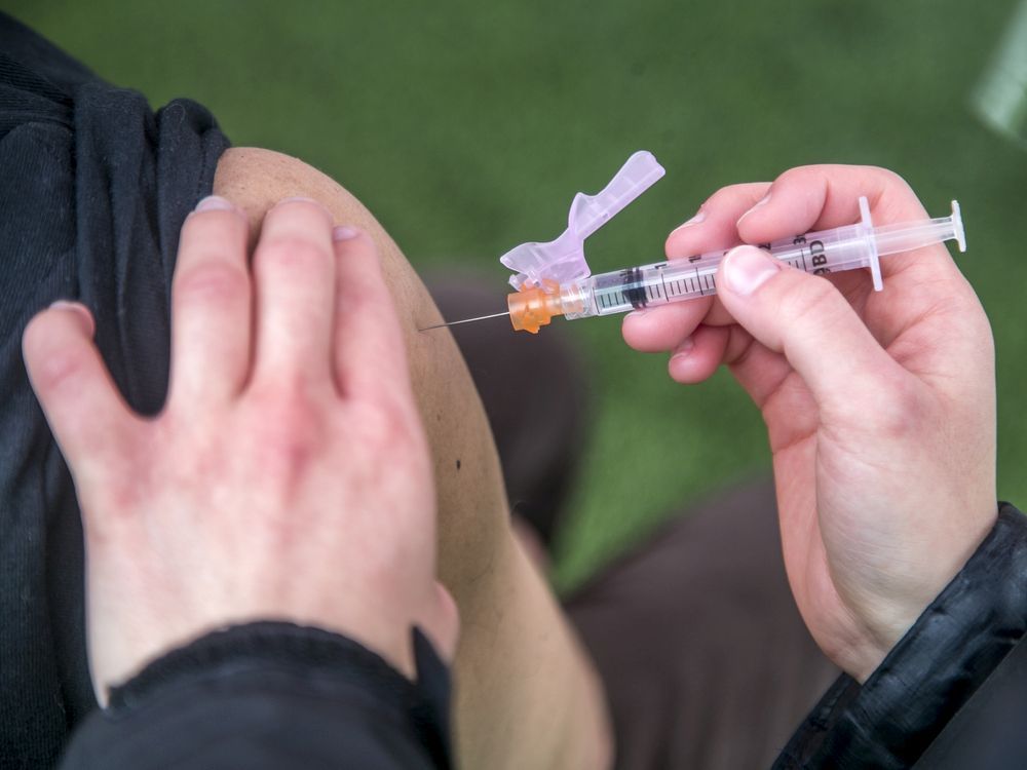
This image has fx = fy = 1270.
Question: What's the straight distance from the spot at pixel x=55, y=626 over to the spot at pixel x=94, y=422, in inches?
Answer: approx. 1.7 in

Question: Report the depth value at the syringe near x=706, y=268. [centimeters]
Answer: approx. 30.0 cm

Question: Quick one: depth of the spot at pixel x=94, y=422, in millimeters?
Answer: approx. 221 mm

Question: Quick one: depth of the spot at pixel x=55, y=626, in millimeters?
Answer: approx. 237 mm

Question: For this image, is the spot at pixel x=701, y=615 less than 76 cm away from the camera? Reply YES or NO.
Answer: YES

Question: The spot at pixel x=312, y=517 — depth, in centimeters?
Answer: approx. 21.9 cm

